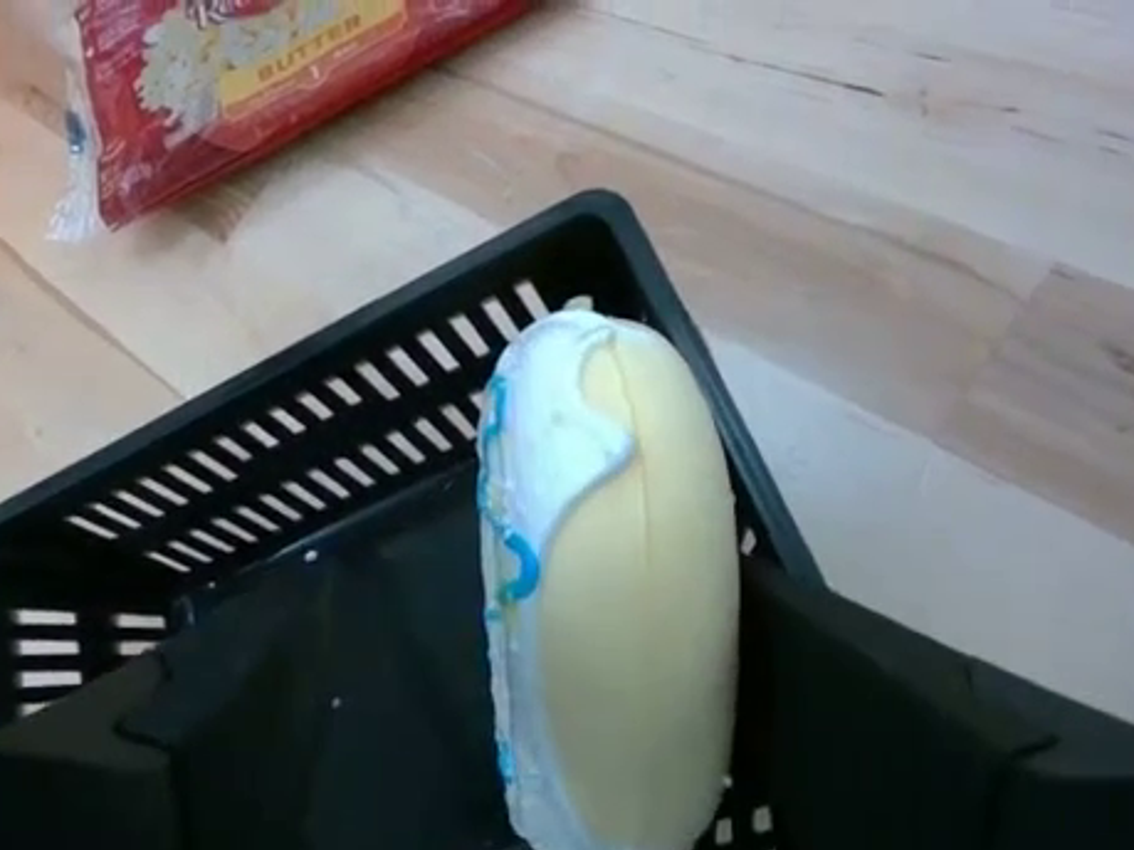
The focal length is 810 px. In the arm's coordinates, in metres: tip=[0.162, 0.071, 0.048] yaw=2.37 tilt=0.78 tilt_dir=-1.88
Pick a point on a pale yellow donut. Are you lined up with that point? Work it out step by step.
Pale yellow donut: at (606, 569)
Where the gripper would land, going straight down: (538, 585)
Offset right in the picture ≈ 0.015 m
Offset up in the picture ≈ -0.002 m
Picture right, in the arm's axes = (cos(yaw), sin(yaw)) = (cos(2.37), sin(2.37)) = (-0.717, 0.697)
Picture up, in the arm's axes = (-sin(yaw), cos(yaw)) = (-0.697, -0.717)
Move = offset right × picture right + offset up × picture up = 0.015 × (-0.717, 0.697) + (-0.002) × (-0.697, -0.717) = (-0.009, 0.012) m
New position = tip + move = (0.162, 0.071) + (-0.009, 0.012) = (0.153, 0.083) m
Distance to move = √((-0.009)² + 0.012²) = 0.015 m
Lined up (within 0.02 m)? 0.015 < 0.02, so yes
